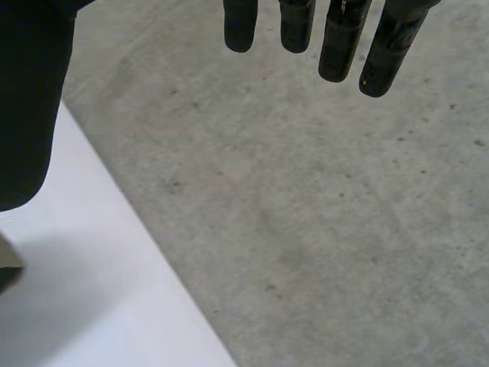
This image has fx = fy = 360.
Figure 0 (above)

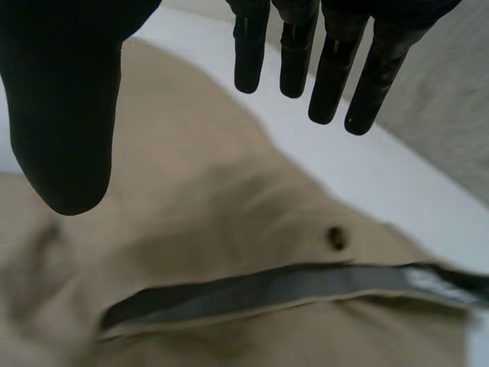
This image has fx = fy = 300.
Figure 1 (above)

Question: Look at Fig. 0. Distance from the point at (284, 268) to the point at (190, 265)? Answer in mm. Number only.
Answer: 138

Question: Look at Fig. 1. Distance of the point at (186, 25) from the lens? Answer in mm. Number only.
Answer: 714

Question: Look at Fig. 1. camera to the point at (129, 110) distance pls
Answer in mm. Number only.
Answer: 359

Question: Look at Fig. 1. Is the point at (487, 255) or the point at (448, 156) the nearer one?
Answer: point at (487, 255)

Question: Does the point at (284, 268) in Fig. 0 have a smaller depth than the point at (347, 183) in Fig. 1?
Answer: No

